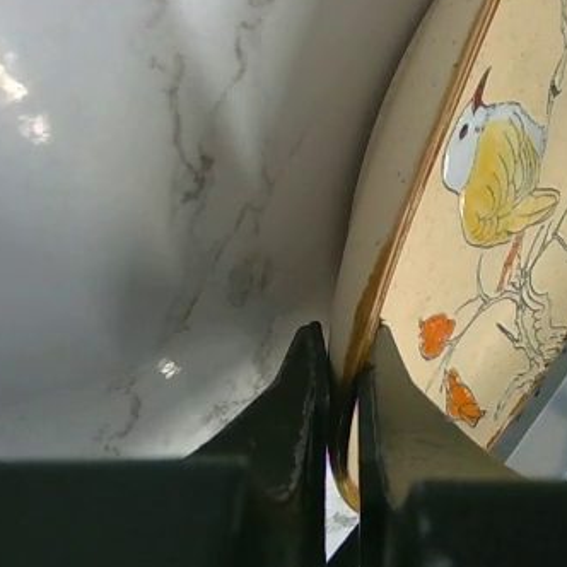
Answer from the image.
**how far ahead along the gripper direction is the bird-and-branch drawing near [492, 157]
Answer in inches. No need to be exact. Spell it out.**
two inches

**Looking at this frame, should the TCP go left to align with the bird-and-branch drawing near [492, 157]?**
no

